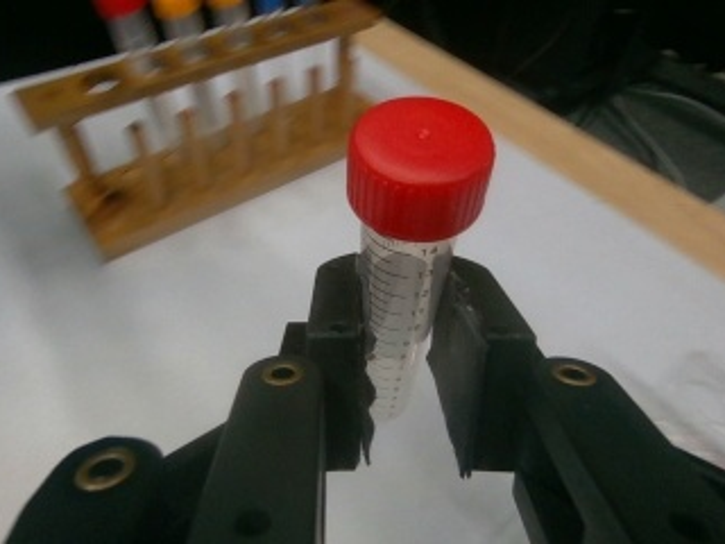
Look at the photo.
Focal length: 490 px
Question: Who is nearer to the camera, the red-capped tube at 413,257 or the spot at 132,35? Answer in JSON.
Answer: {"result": "red-capped tube at 413,257"}

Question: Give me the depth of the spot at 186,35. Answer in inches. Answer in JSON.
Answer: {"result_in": 11.1}

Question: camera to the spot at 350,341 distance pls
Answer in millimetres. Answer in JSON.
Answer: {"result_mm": 74}

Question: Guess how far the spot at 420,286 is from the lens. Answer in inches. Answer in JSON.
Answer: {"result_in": 3.1}

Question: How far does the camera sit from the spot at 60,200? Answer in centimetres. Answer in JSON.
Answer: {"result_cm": 32.9}

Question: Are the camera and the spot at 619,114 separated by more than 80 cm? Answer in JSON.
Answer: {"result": true}

